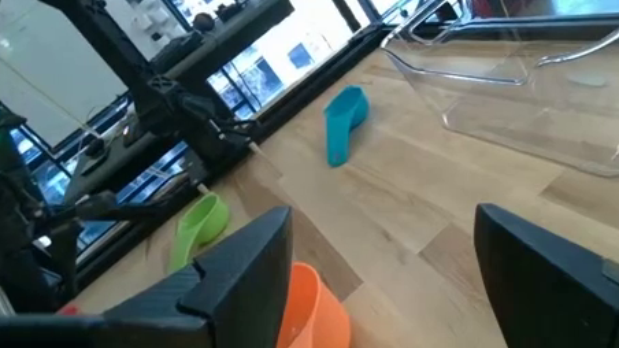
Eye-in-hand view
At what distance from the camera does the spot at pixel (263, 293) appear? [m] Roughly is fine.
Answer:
About 0.08 meters
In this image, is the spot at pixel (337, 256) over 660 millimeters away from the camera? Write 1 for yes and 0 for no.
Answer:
0
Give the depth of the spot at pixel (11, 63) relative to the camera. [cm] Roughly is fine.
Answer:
About 282 centimeters
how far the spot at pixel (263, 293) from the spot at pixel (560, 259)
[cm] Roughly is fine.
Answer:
About 5 centimeters
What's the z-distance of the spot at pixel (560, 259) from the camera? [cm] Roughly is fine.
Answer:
About 7 centimeters
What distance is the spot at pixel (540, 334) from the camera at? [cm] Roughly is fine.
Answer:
About 8 centimeters
